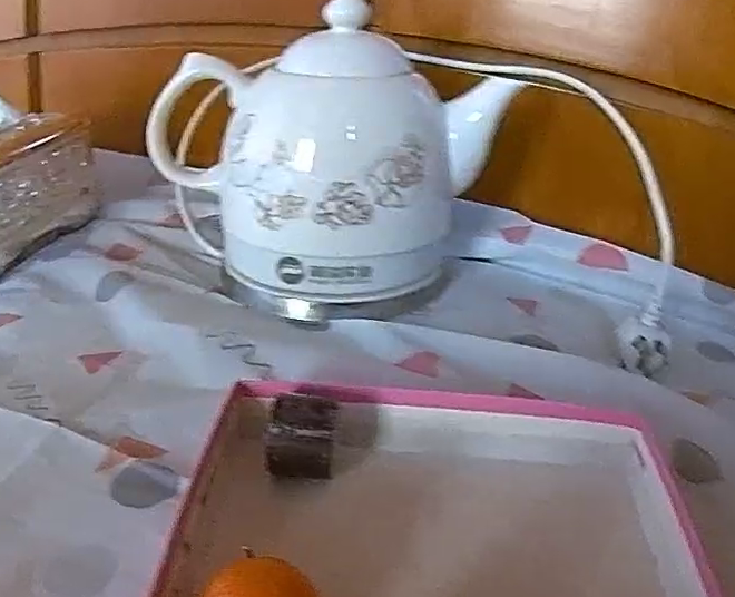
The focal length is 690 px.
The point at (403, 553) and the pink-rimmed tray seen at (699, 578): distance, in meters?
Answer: I'd say 0.111 m.
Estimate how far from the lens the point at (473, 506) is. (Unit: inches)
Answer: It's 10.6 in away.
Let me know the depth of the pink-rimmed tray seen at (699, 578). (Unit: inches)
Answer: 8.1 in, roughly.
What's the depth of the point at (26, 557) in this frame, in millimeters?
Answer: The depth is 232 mm.
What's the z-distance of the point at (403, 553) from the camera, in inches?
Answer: Its depth is about 9.6 in.
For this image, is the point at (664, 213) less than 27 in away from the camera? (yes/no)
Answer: Yes
